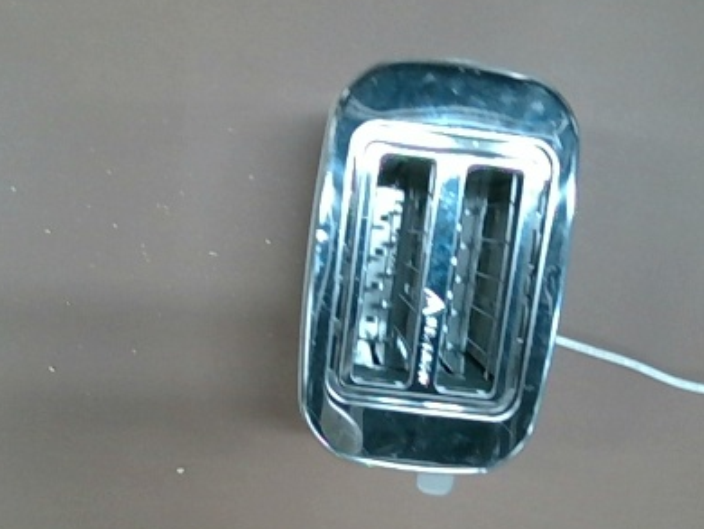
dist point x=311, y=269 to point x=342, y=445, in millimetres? 110 mm
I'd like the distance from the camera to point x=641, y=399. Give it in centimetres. 61.1 cm
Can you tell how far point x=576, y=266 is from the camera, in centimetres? 60.3 cm
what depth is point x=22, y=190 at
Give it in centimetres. 59.1 cm
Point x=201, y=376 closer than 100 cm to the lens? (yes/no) Yes
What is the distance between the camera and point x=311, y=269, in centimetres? 42.6 cm
